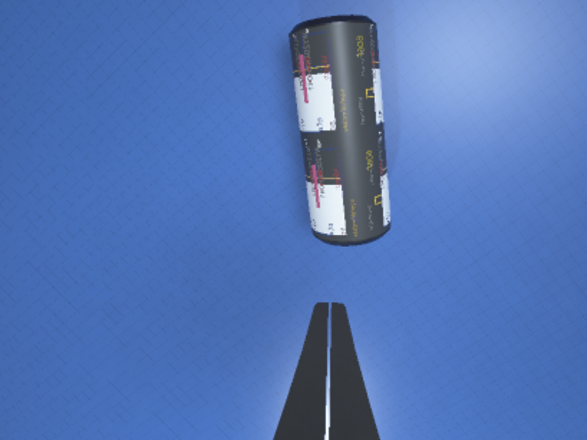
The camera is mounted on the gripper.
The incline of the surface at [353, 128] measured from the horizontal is 17°.
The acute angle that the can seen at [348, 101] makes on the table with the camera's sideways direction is 83°.
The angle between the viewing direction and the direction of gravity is 20°.
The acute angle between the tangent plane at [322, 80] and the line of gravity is 73°.
